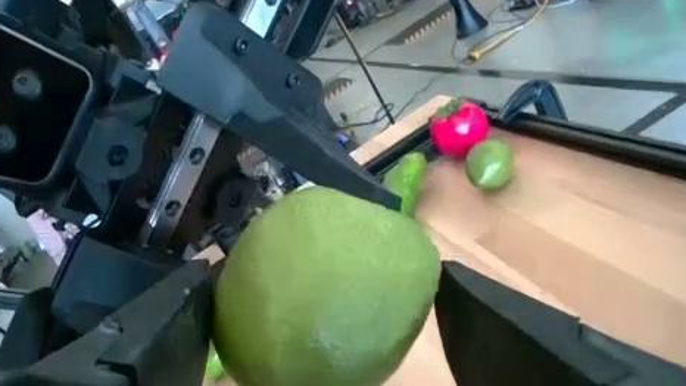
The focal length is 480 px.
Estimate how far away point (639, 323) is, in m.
0.307
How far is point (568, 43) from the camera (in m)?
2.779
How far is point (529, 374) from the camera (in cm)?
7.3
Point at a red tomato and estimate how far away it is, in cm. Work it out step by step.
Location: (460, 130)
Opposite edges: (437, 148), (482, 109)
Apparent size = √((482 − 437)² + (148 − 109)²) = 60 px
Physical size ≈ 6.8 cm
Depth = focal length × physical size ÷ apparent size = 480 × 6.8 ÷ 60 = 54.4 cm
